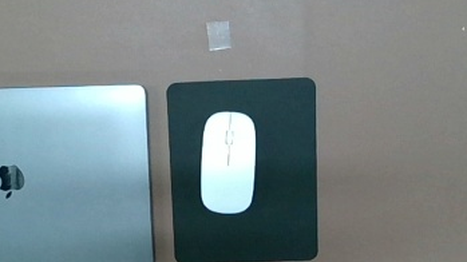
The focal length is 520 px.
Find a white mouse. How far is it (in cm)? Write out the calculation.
Pixel: (228, 154)
Edges: (228, 112), (228, 213)
Apparent size = 213 - 112 = 101 px
Real size ≈ 11.3 cm
Depth = focal length * real size / apparent size = 520 * 11.3 / 101 = 58.2 cm
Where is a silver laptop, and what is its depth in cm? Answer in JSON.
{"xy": [6, 181], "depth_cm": 57.6}
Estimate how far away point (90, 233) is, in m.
0.583
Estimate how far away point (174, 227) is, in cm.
58.9
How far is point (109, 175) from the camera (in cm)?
57.4
